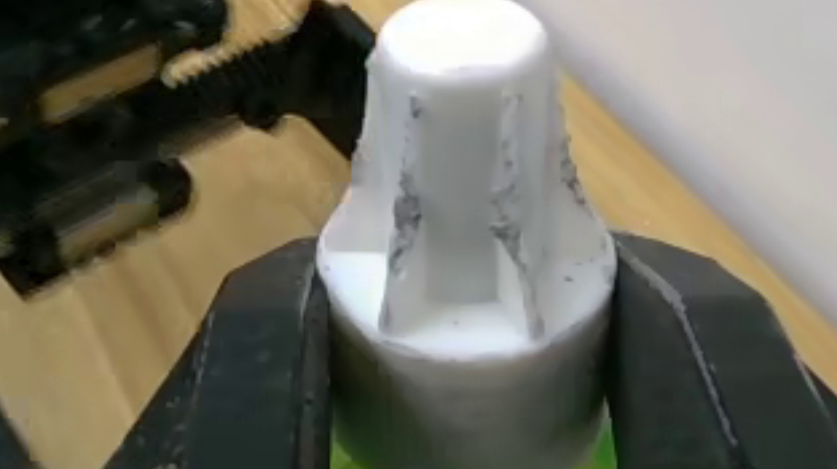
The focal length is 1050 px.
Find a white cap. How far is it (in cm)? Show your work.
Pixel: (465, 247)
Opposite edges: (321, 265), (606, 235)
Size in the image = √((606 - 321)² + (265 - 235)²) = 287 px
Physical size ≈ 2.4 cm
Distance from the camera = focal length × physical size / size in the image = 1050 × 2.4 / 287 = 8.8 cm
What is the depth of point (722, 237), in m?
0.336
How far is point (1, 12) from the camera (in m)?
0.147
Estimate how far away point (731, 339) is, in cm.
7.5
